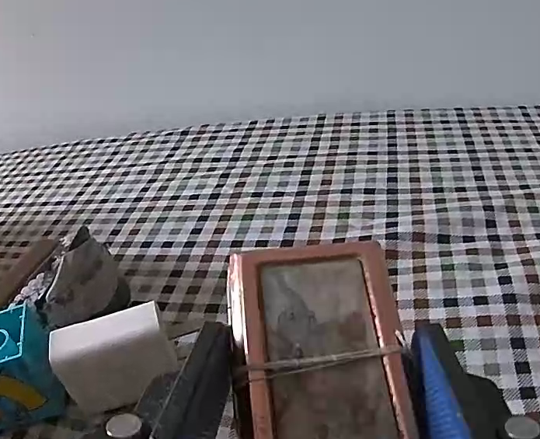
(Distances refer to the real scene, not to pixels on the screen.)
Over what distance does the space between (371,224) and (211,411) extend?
0.180 meters

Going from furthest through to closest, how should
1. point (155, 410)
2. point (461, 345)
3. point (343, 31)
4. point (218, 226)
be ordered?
point (343, 31) > point (218, 226) > point (461, 345) > point (155, 410)

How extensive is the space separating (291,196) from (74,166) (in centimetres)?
20.1

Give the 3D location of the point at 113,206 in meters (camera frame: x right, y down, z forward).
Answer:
(-0.106, -0.008, 0.312)

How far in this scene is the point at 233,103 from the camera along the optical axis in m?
0.397

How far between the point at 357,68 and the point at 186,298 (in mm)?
235

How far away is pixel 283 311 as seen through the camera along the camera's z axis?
0.371ft

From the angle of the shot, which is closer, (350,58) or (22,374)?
(22,374)

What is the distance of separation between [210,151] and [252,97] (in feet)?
0.228

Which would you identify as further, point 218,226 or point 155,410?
point 218,226

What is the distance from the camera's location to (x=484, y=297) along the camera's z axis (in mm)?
198

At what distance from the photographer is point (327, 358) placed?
4.12 inches

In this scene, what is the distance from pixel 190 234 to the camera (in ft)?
0.896

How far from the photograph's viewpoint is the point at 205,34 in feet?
1.200

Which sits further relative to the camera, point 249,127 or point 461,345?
point 249,127

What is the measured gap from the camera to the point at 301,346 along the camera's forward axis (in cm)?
10.7

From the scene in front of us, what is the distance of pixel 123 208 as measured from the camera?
308 millimetres

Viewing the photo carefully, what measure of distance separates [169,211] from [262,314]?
195mm

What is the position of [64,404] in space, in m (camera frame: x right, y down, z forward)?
(-0.087, 0.076, 0.176)

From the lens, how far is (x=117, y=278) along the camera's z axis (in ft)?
0.748

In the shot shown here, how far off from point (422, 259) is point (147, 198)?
183 millimetres

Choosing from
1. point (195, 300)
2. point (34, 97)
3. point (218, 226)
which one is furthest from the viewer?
point (34, 97)

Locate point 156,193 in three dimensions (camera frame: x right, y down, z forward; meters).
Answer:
(-0.077, -0.017, 0.318)
